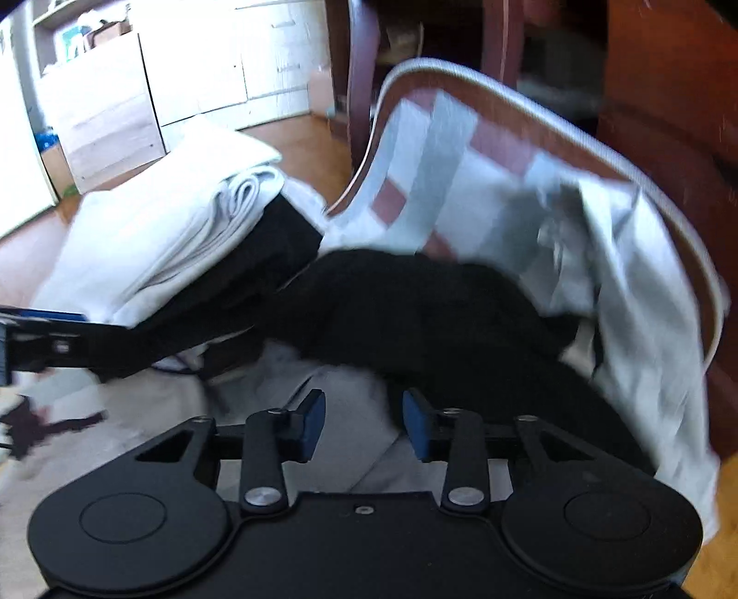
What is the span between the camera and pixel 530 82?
0.49m

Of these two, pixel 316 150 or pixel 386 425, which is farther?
pixel 316 150

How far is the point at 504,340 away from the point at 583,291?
10.2 centimetres

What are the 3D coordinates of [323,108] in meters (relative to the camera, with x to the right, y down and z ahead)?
(-0.155, -0.852, 1.196)

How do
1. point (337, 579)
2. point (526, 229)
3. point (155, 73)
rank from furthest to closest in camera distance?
1. point (155, 73)
2. point (526, 229)
3. point (337, 579)

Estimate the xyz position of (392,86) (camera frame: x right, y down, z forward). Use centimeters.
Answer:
(4.1, -30.5, 37.3)

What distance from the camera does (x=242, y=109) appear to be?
118.5 centimetres

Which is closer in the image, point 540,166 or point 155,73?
point 540,166

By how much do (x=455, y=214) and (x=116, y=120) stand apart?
1403 millimetres

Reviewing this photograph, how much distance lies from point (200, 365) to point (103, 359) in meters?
0.09

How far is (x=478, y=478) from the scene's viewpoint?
0.06m

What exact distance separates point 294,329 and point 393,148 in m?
0.32

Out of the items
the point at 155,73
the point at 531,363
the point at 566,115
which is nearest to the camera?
the point at 531,363

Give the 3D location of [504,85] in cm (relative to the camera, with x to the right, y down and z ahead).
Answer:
(15.4, -25.0, 28.1)

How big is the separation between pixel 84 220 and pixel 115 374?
7.11 inches

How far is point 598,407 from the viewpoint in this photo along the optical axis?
0.21m

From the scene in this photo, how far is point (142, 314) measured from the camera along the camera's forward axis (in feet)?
0.74

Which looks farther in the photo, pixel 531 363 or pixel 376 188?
pixel 376 188

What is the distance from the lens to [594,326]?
25.6 centimetres

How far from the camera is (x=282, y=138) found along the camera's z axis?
109.1 centimetres

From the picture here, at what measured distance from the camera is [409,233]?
49.2cm

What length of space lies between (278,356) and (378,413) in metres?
0.10

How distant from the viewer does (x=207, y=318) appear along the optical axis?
264 millimetres
